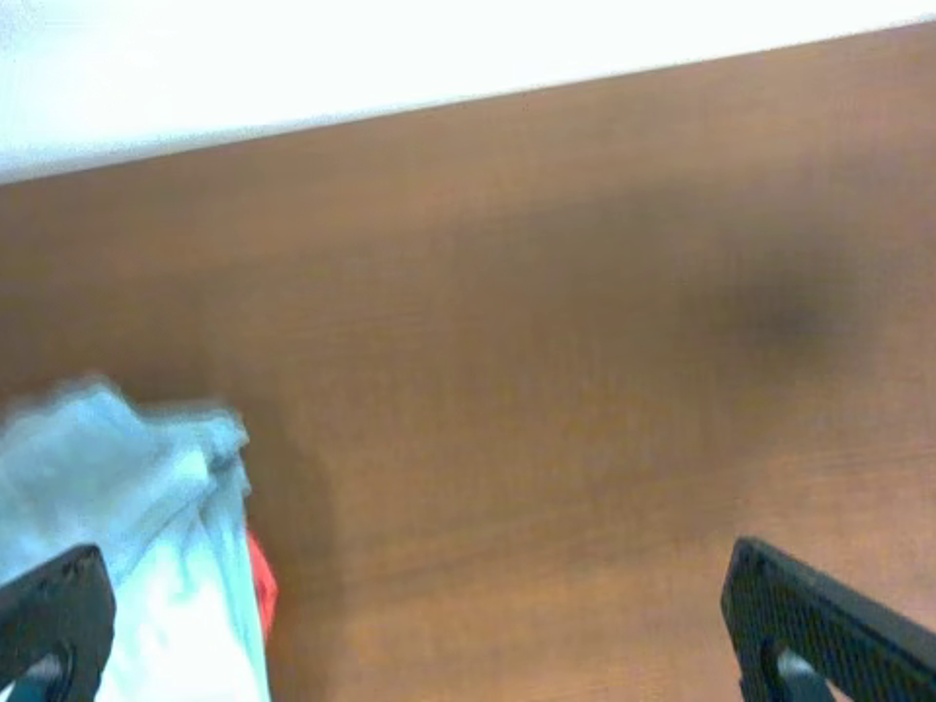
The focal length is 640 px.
What's the approach distance from the fingertips to the grey garment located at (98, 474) (centimeters)? Number only. -> 20.1
Is the grey garment leftward or rightward of the gripper? -> left
